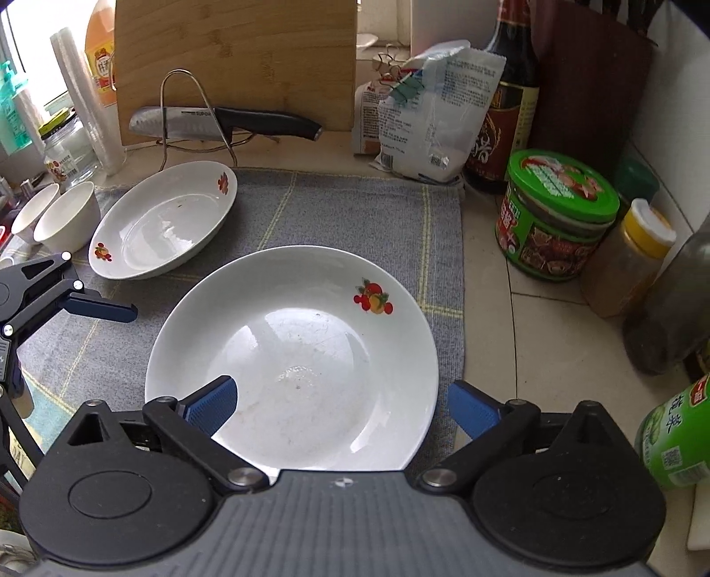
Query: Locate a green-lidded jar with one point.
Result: 555,218
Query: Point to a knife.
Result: 231,122
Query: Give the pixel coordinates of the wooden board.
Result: 235,62
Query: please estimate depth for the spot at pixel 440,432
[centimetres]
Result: 18.6 cm.
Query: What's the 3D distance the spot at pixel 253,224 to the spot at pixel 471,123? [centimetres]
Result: 22.7 cm.
